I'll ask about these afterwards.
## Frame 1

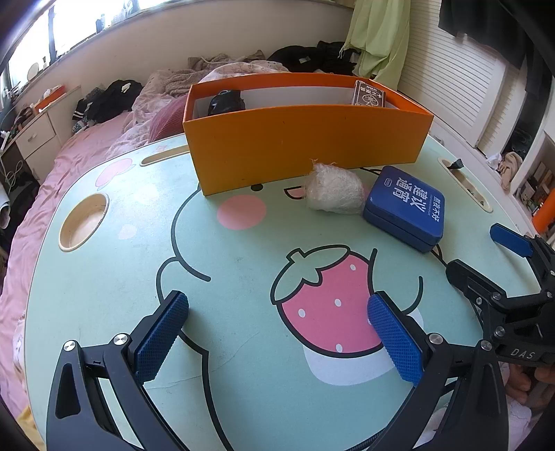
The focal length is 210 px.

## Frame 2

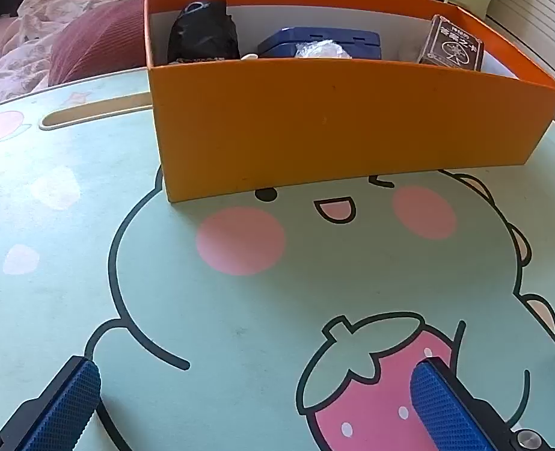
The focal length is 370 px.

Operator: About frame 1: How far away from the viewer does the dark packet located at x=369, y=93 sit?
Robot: about 21.2 centimeters
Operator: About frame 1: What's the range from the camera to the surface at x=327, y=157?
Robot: about 17.8 centimeters
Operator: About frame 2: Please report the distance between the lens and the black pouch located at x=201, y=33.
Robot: about 18.9 centimeters
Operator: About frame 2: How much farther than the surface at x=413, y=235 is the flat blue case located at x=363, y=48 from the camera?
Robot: about 6.5 centimeters
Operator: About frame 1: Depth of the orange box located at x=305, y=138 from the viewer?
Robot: about 15.6 centimeters
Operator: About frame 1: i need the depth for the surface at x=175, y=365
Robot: about 9.3 centimeters
